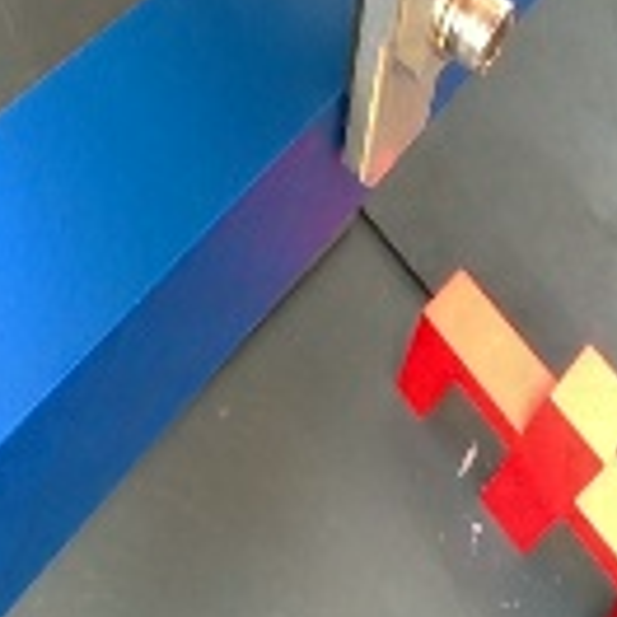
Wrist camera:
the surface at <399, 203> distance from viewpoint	447 mm
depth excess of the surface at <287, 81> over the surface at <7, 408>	32 mm
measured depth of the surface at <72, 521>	136 mm
